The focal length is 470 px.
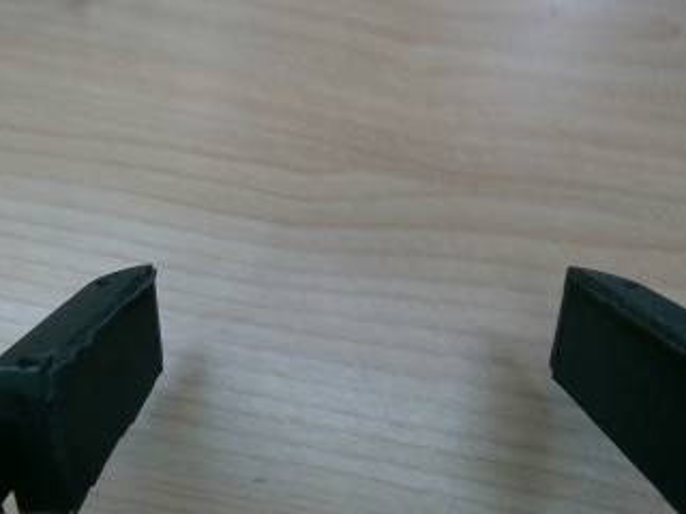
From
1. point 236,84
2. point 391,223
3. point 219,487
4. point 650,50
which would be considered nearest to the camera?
point 219,487

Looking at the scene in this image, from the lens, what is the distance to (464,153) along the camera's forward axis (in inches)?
5.66

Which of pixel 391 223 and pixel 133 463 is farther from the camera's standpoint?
pixel 391 223

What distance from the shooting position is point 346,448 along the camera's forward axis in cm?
10.3

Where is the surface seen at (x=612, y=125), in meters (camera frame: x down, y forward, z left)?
(-0.042, 0.153, -0.085)

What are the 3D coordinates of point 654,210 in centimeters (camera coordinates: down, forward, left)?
(-1.3, 13.7, -8.8)

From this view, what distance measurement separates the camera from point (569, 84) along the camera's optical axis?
0.162m

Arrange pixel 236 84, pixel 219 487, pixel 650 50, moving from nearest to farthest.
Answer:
pixel 219 487 → pixel 236 84 → pixel 650 50

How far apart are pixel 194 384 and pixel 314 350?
0.096 ft

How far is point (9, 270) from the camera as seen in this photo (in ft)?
0.382

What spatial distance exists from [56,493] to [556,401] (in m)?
0.100

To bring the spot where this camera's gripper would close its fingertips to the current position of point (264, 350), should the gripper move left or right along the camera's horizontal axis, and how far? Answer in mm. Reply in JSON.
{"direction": "left", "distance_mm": 21}

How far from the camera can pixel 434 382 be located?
10.9cm

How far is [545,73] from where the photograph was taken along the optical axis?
0.536 ft

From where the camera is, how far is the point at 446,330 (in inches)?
4.54

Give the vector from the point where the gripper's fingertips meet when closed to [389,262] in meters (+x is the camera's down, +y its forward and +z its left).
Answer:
(-0.005, 0.011, -0.010)

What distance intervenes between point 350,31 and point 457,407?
5.27 inches

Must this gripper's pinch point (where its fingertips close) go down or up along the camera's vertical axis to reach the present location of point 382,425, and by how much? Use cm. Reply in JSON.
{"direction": "down", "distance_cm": 3.1}

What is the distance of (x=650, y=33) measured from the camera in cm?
17.8

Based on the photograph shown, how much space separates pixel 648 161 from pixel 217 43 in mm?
145

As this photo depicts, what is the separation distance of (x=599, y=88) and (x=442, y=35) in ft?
0.184

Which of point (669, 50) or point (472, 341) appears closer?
point (472, 341)

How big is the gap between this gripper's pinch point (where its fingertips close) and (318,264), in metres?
0.013

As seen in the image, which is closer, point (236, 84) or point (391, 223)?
point (391, 223)

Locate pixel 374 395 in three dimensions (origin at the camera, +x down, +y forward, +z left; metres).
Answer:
(0.031, 0.107, -0.007)

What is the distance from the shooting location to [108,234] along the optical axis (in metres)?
0.123

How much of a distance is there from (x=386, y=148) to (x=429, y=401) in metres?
0.075
